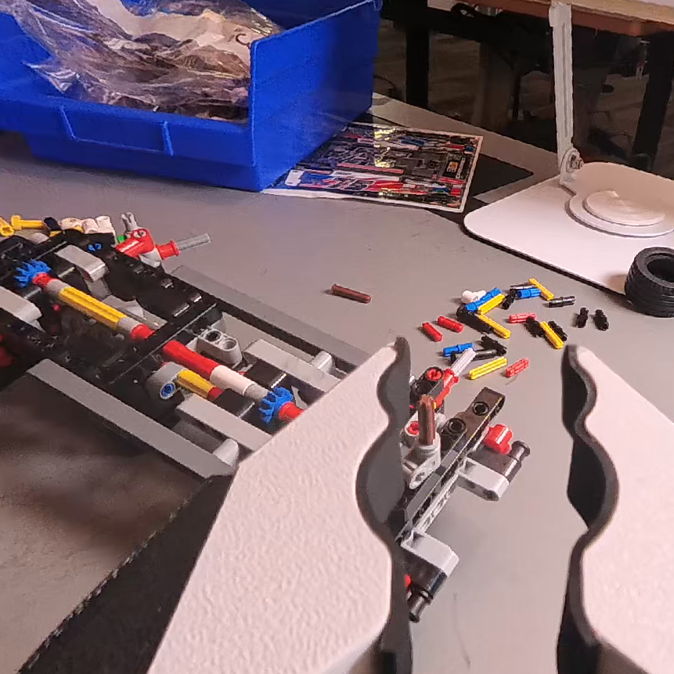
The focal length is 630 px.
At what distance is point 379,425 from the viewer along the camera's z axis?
104 mm

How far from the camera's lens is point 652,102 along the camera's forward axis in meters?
1.842

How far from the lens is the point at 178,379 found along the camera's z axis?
249 millimetres

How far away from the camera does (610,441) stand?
0.091 meters

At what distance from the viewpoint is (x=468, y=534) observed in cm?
22.9

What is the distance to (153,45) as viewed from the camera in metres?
0.591

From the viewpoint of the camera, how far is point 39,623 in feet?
0.719

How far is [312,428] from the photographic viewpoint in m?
0.107
